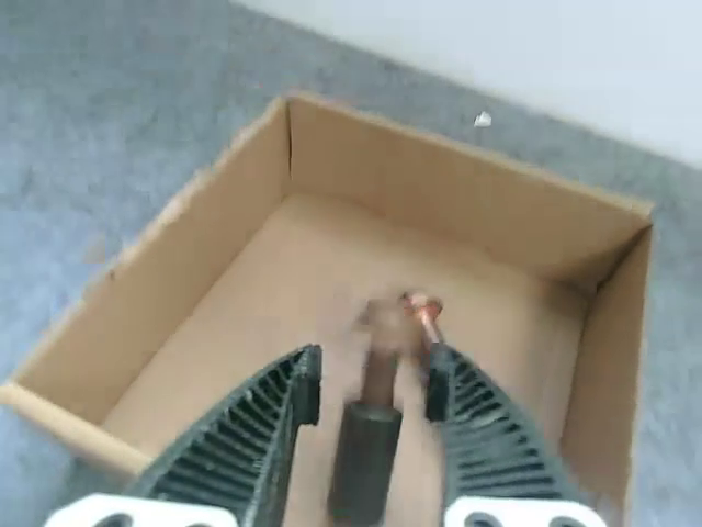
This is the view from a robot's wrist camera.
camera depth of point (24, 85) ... 28.9 cm
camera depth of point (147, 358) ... 18.0 cm
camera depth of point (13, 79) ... 29.2 cm
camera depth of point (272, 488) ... 8.7 cm
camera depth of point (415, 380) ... 18.6 cm
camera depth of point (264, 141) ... 20.5 cm
